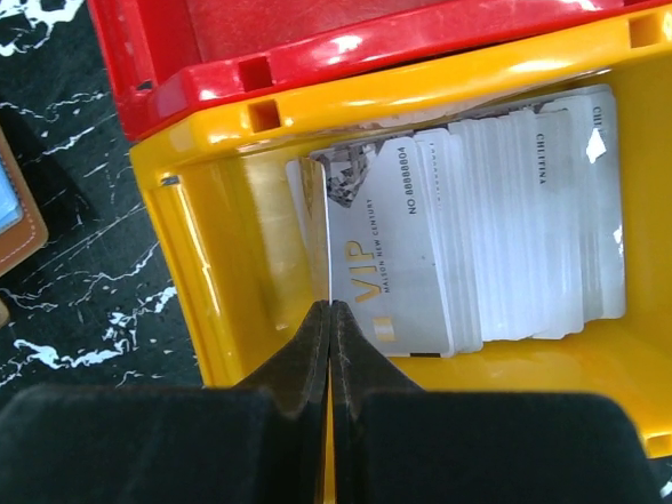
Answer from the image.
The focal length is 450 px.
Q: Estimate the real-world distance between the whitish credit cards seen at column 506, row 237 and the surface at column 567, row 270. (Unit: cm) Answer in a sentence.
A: The Euclidean distance from the whitish credit cards seen at column 506, row 237 to the surface at column 567, row 270 measures 2.7 centimeters.
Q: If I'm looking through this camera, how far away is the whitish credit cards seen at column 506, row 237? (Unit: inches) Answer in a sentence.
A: From where the picture was taken, the whitish credit cards seen at column 506, row 237 is about 6.6 inches away.
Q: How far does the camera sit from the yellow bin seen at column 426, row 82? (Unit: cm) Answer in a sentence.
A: In this image, the depth of the yellow bin seen at column 426, row 82 is roughly 10.4 centimeters.
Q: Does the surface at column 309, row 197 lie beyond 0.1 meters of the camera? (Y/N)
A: Y.
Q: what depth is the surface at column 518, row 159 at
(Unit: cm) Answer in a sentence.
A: The surface at column 518, row 159 appears at a camera distance of 16.1 centimeters.
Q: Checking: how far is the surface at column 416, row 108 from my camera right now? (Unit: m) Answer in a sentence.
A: The surface at column 416, row 108 lies at roughly 0.107 meters from the camera.
